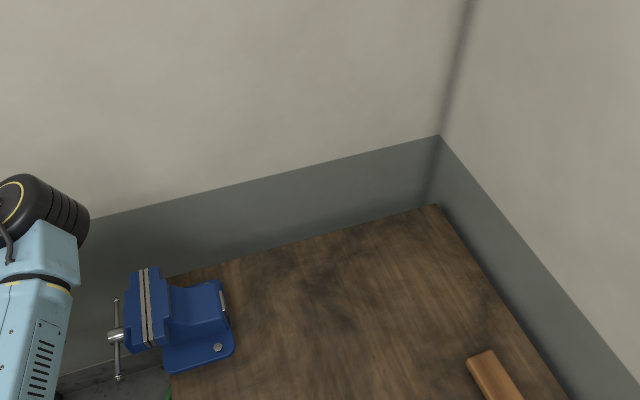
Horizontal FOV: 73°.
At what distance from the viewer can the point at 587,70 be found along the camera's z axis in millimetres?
560

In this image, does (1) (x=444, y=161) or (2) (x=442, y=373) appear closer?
(2) (x=442, y=373)

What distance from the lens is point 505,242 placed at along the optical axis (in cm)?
83.1

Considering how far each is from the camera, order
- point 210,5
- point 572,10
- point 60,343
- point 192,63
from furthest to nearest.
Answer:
1. point 192,63
2. point 210,5
3. point 572,10
4. point 60,343

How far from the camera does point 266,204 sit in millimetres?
958

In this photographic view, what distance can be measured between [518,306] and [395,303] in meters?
0.237

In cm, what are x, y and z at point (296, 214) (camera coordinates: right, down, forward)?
(-5.5, 3.4, 101.6)

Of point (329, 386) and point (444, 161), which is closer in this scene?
point (329, 386)

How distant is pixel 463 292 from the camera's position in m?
0.877

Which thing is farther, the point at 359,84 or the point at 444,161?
the point at 444,161

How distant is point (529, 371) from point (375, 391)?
0.911ft

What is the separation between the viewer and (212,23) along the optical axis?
0.638 meters

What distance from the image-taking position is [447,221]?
99.8cm

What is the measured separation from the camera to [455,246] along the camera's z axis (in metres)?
0.952

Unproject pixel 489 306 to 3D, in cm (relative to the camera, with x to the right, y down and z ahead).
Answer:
(33.4, 21.0, 85.5)

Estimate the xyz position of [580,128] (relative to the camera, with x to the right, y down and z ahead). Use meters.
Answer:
(0.357, -0.098, 0.593)

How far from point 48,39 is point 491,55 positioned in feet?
2.209

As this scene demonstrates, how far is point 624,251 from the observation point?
1.886ft

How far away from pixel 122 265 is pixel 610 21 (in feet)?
3.150

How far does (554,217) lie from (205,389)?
653 mm

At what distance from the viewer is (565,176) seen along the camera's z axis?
0.642 m

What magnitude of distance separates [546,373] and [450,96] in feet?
1.803

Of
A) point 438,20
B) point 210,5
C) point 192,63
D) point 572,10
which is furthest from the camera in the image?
point 438,20
